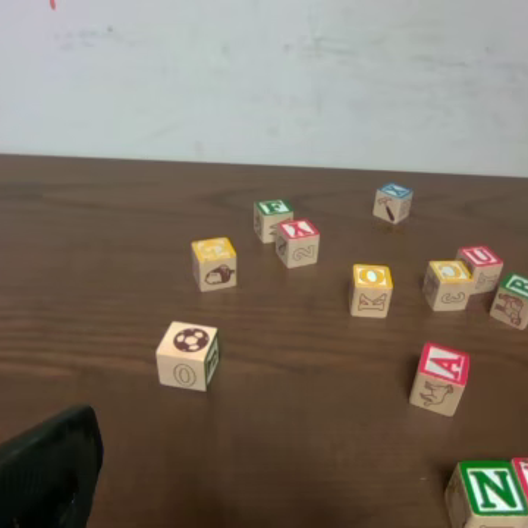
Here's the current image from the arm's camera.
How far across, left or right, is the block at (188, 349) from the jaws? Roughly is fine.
Left by 8 cm
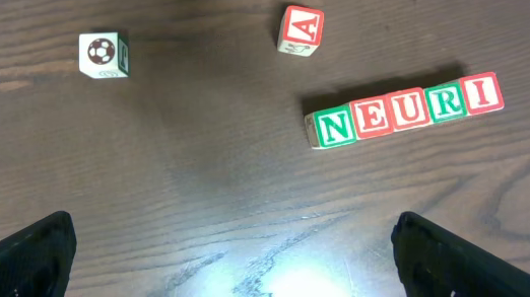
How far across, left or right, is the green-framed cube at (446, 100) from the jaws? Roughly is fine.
Right by 17 cm
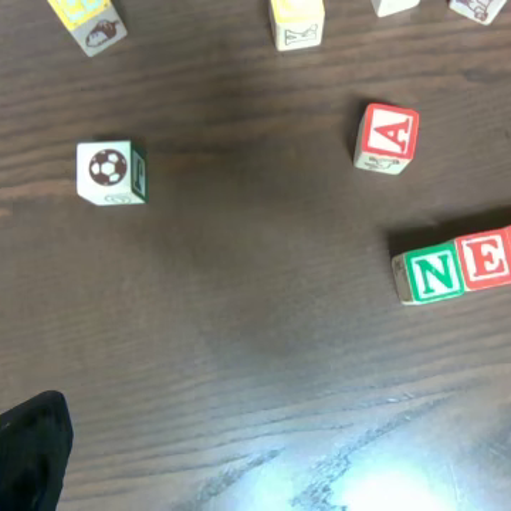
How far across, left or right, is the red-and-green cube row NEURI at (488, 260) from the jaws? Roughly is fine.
Right by 11 cm
